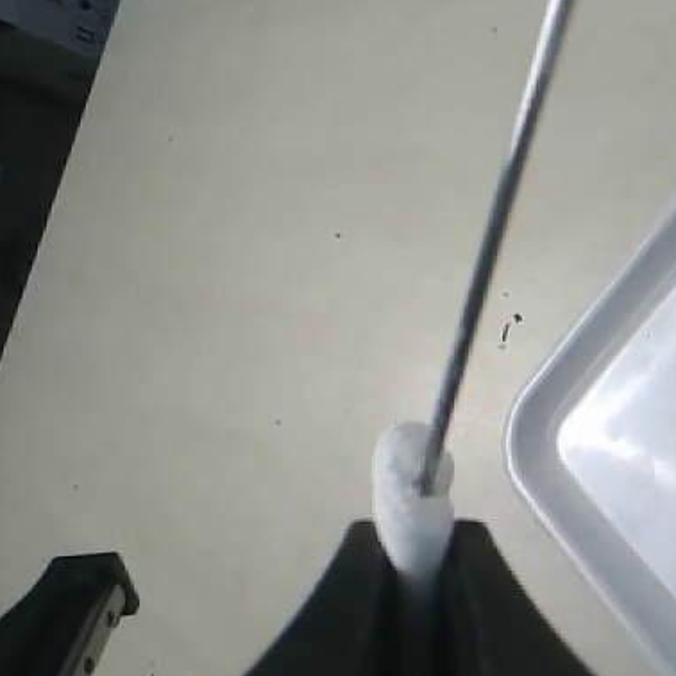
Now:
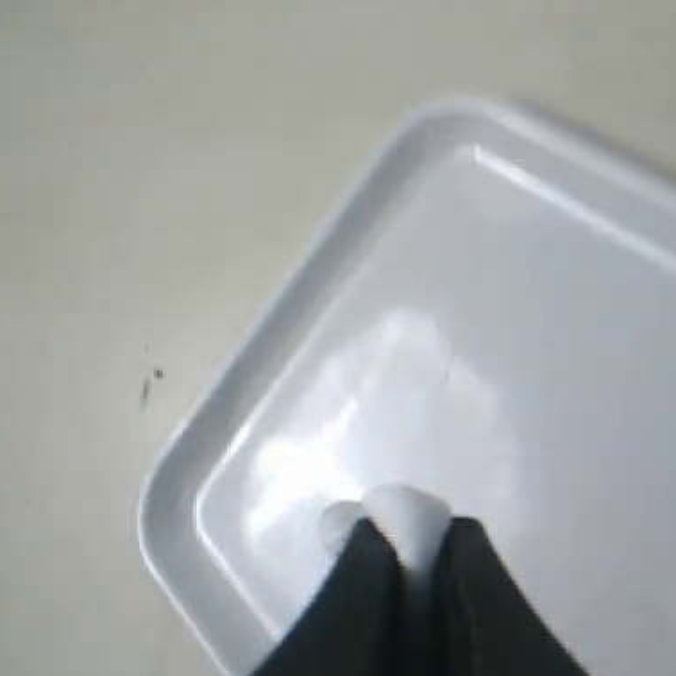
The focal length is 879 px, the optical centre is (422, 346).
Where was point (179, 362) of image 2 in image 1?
[539, 308]
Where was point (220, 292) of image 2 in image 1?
[578, 244]
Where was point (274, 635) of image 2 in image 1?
[640, 552]
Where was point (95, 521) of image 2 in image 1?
[460, 443]
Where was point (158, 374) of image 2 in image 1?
[517, 318]
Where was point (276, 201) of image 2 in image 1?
[635, 159]
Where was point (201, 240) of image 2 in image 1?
[558, 197]
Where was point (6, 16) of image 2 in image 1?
out of view
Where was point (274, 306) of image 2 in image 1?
[640, 257]
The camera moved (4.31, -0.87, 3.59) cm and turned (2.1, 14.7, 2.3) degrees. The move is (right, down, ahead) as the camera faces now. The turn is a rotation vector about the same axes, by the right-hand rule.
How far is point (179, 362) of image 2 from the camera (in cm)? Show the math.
In image 1: (539, 308)
Lens distortion: small
With the camera's turn undone = (539, 308) rotated by (-2.1, -14.7, -2.3) degrees = (311, 340)
Parallax in x = 311 - 179 = 132 px
Pixels from centre = 311 - 422 = -111 px
Depth = (focal length · move right - pixels from centre · move ahead) / parallax = (879 · 4.31 - (-111) · 3.59) / 132 = (3788.49 - (-398.49)) / 132 = 4186.98 / 132 = 31.7 cm
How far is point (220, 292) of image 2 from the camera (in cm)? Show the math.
In image 1: (578, 244)
Lens distortion: small
With the camera's turn undone = (578, 244) rotated by (-2.1, -14.7, -2.3) degrees = (347, 276)
Parallax in x = 347 - 220 = 127 px
Pixels from centre = 347 - 422 = -75 px
Depth = (focal length · move right - pixels from centre · move ahead) / parallax = (879 · 4.31 - (-75) · 3.59) / 127 = (3788.49 - (-269.25)) / 127 = 4057.74 / 127 = 32.0 cm
